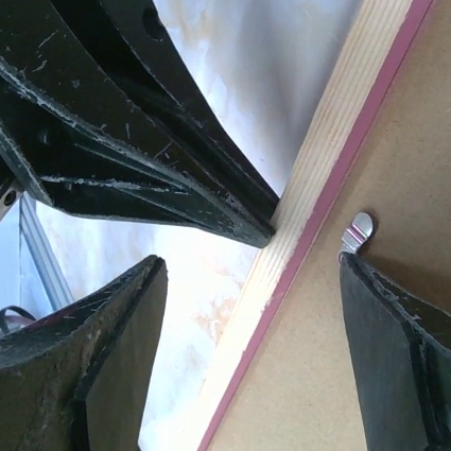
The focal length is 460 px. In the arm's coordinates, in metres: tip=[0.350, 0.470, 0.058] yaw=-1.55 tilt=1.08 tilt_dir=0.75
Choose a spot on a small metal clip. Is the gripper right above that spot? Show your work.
Small metal clip: at (360, 228)
Spot straight below the gripper: (299, 252)
Offset right in the picture ≈ 0.022 m
Offset up in the picture ≈ 0.013 m
Picture right, in the arm's axes = (cos(yaw), sin(yaw)) = (cos(-1.55), sin(-1.55)) = (0.021, -1.000)
Picture up, in the arm's axes = (-sin(yaw), cos(yaw)) = (1.000, 0.021)
Move = offset right * picture right + offset up * picture up = 0.022 * (0.021, -1.000) + 0.013 * (1.000, 0.021) = (0.013, -0.022) m
Goal = tip + move = (0.350, 0.470) + (0.013, -0.022) = (0.363, 0.448) m
Distance to move = sqrt(0.013^2 + (-0.022)^2) = 0.026 m
Lined up (within 0.02 m)? 0.026 >= 0.02, so no
